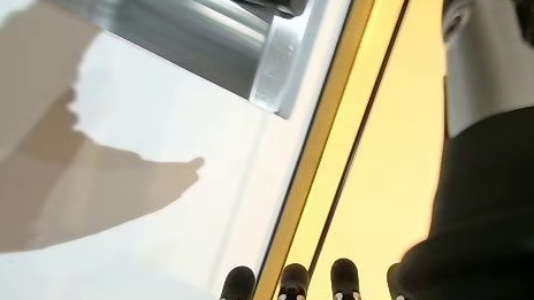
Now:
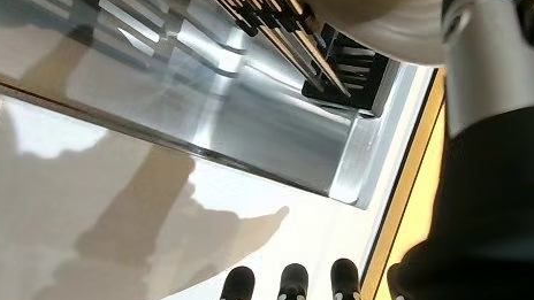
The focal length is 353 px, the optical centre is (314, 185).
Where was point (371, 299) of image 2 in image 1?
[297, 210]
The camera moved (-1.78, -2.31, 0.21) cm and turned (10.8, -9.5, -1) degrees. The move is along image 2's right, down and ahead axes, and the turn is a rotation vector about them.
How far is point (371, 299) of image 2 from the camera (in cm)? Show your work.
Match in image 1: (297, 210)
Lens distortion: small
Without the rotation = (297, 210) rotated by (-10.8, 9.5, 1) degrees = (355, 279)
Shift in y = 279 - 299 = -20 px
Pixels from centre = 279 - 185 = 94 px
Depth = (focal length · move down - pixels from centre · move ahead) / shift = (353 · (-2.31) - 94 · 0.21) / (-20) = (-815.43 - 19.74) / (-20) = -835.17 / (-20) = 41.8 cm
